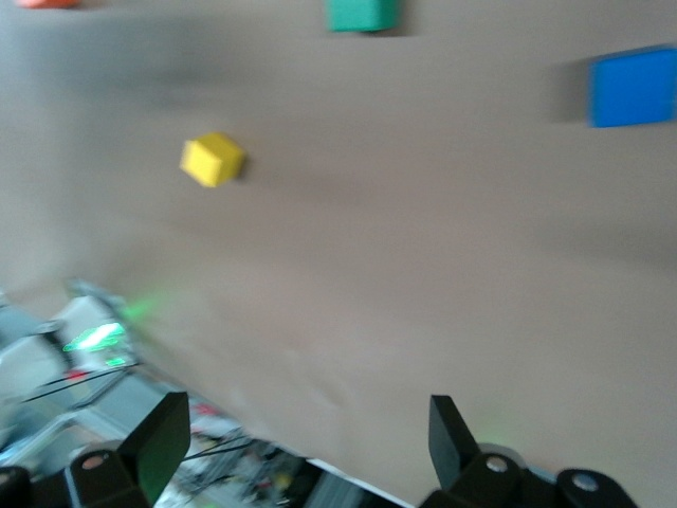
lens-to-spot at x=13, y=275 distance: 121.6 cm.
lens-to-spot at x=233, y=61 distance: 50.1 cm.
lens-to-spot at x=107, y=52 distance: 59.4 cm.
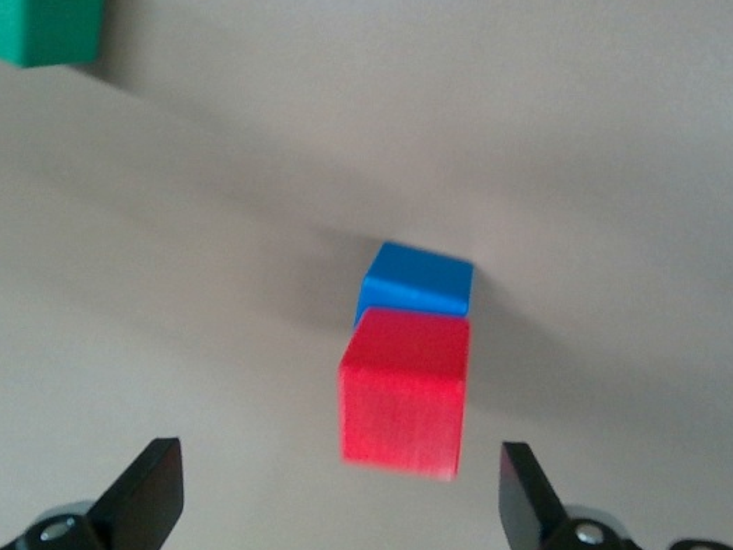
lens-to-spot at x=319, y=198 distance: 28.5 cm.
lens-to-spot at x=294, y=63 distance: 25.9 cm.
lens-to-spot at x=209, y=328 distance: 33.9 cm.
